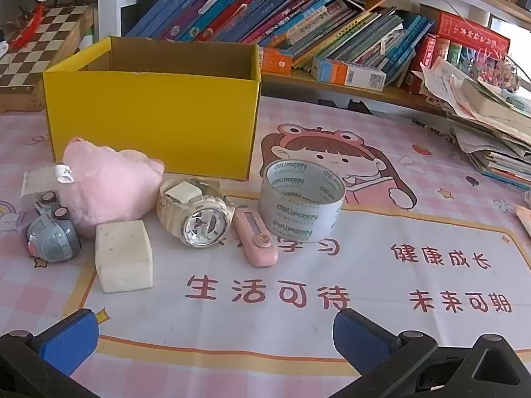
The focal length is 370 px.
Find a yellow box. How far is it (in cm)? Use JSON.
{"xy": [153, 114], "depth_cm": 36.5}
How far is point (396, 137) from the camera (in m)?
0.564
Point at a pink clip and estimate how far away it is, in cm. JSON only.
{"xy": [255, 236], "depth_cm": 31.2}
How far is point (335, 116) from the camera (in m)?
0.603
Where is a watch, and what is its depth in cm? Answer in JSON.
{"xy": [199, 212], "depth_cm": 29.8}
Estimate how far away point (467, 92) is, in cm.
52.8
